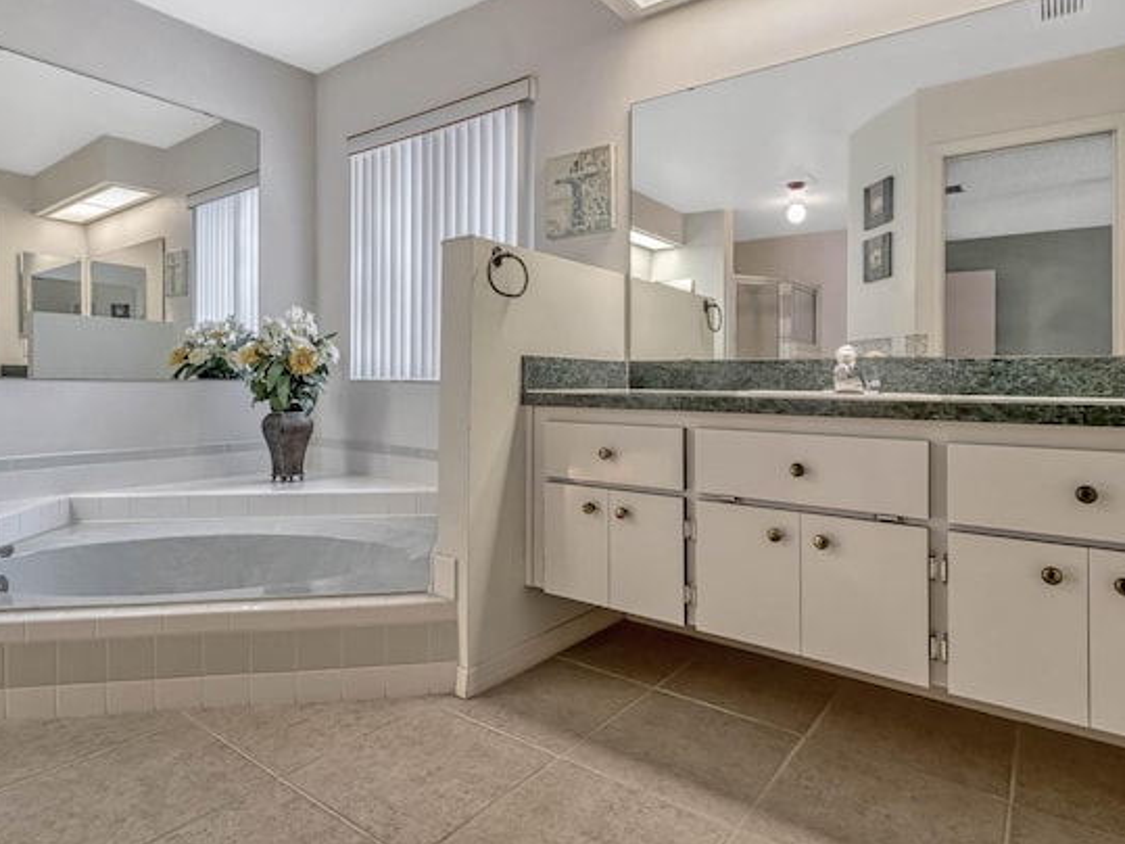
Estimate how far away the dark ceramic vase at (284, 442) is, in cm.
285.7
